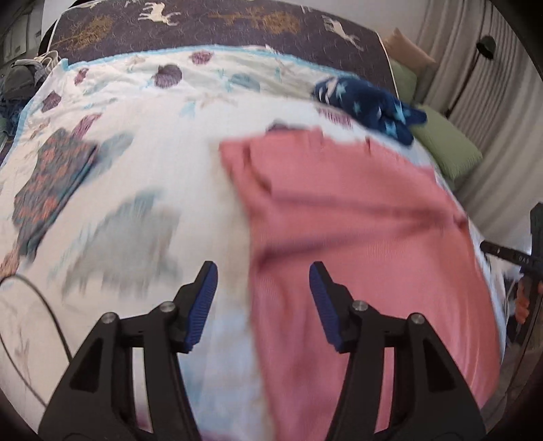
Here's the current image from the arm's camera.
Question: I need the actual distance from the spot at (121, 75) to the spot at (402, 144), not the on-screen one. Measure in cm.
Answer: 91.0 centimeters

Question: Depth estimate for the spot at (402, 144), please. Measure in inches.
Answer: 16.5 inches

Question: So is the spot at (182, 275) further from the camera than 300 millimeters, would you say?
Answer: nope

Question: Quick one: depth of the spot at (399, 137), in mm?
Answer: 406 millimeters

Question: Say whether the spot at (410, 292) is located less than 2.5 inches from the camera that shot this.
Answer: nope

